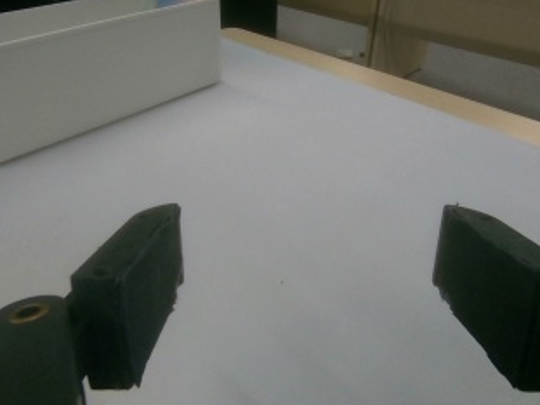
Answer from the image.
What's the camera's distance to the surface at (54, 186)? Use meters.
about 0.307 meters
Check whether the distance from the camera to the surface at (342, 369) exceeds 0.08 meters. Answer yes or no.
yes
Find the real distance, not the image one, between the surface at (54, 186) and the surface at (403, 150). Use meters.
about 0.298 meters
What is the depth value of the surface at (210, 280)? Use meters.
about 0.235 meters
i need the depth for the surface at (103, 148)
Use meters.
about 0.348 meters
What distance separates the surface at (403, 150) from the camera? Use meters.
about 0.337 meters
